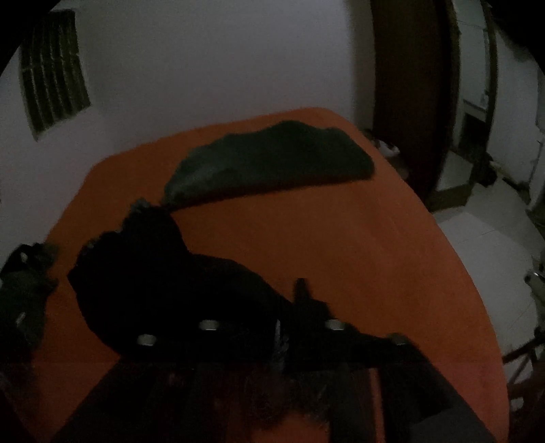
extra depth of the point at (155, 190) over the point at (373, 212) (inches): 7.8
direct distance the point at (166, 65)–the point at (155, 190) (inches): 30.5
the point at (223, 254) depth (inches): 16.1
